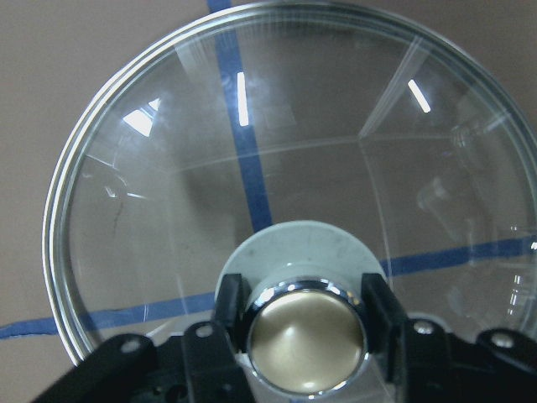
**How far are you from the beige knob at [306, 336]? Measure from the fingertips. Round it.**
Something like 3 centimetres.

